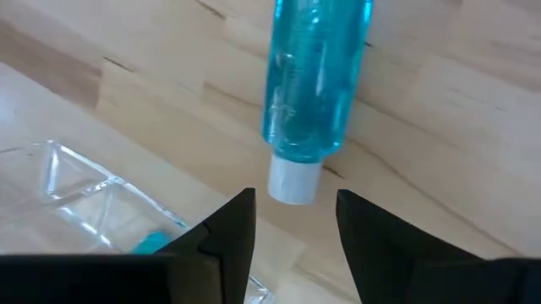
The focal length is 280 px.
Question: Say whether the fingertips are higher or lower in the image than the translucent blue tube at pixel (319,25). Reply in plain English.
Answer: In the image, the fingertips appear lower than the translucent blue tube at pixel (319,25).

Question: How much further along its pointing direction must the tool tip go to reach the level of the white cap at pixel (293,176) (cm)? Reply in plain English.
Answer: I'd say 1.2 centimetres.

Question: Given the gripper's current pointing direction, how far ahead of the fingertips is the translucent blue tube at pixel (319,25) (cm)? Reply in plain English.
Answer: Roughly 1.2 centimetres ahead of the tips.

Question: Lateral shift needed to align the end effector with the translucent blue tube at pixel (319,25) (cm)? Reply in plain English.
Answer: It's 0.7 centimetres right.

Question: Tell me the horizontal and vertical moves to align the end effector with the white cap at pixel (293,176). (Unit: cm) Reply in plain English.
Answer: 0.1 centimetres left and 0.4 centimetres up should do it.

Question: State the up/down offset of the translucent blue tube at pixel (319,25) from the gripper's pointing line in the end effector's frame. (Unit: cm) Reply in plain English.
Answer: Moving 6.4 centimetres up aligns it.

